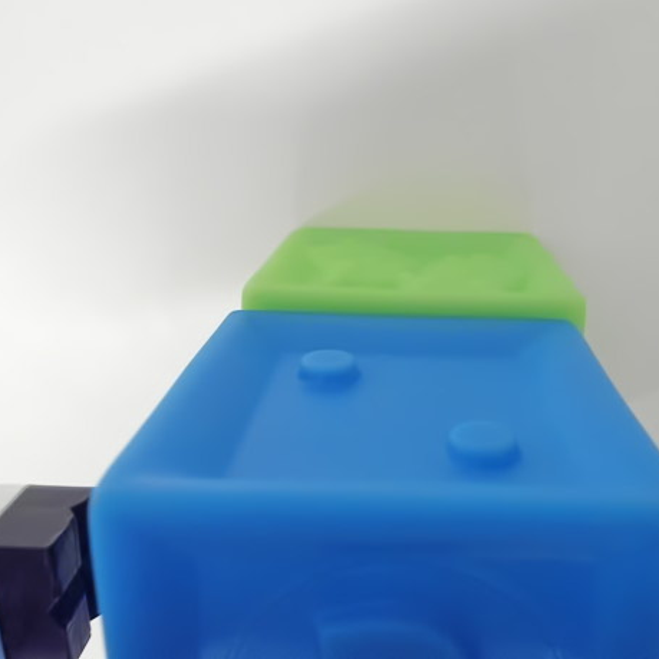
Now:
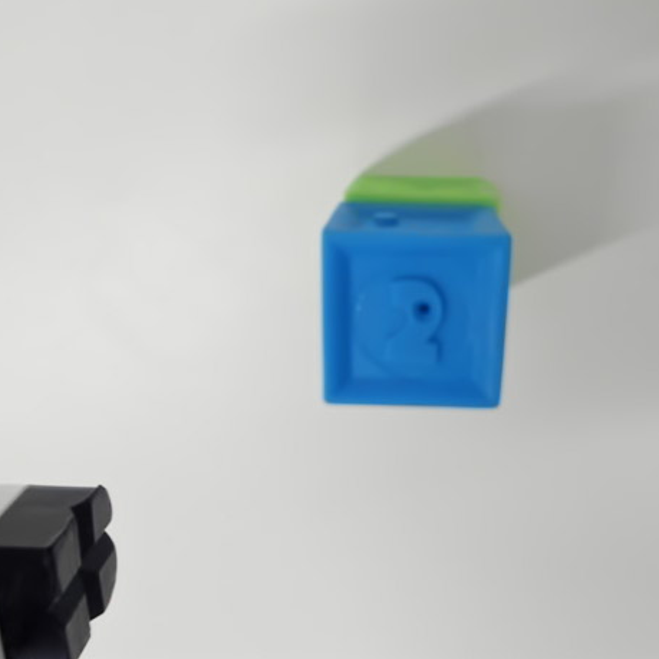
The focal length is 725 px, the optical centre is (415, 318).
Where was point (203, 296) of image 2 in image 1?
[24, 442]
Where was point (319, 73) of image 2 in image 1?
[214, 36]
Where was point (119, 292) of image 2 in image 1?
out of view
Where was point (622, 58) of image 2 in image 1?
out of view
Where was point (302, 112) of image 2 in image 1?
[185, 111]
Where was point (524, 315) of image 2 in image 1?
hidden
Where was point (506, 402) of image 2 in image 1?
hidden
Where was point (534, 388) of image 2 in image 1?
hidden
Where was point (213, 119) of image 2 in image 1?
[16, 127]
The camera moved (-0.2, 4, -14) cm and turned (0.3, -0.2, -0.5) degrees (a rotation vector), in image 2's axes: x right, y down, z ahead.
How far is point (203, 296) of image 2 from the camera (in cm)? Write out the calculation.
Same point in image 1: (24, 442)
Lens distortion: small
With the camera's turn undone = (24, 442) rotated by (-0.3, 0.2, 0.5) degrees = (26, 442)
Parallax in x = 26 - 203 = -177 px
Pixels from centre = 26 - 415 = -389 px
Depth = (focal length * move right - pixels from centre * move ahead) / parallax = (725 * (-0.2) - (-389) * (-14)) / (-177) = (-145 - 5446) / (-177) = -5591 / (-177) = 31.6 cm
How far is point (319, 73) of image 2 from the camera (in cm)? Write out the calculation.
Same point in image 1: (214, 36)
Lens distortion: small
With the camera's turn undone = (214, 36) rotated by (-0.3, 0.2, 0.5) degrees = (220, 39)
Parallax in x = 220 - 319 = -99 px
Pixels from centre = 220 - 415 = -195 px
Depth = (focal length * move right - pixels from centre * move ahead) / parallax = (725 * (-0.2) - (-195) * (-14)) / (-99) = (-145 - 2730) / (-99) = -2875 / (-99) = 29.0 cm
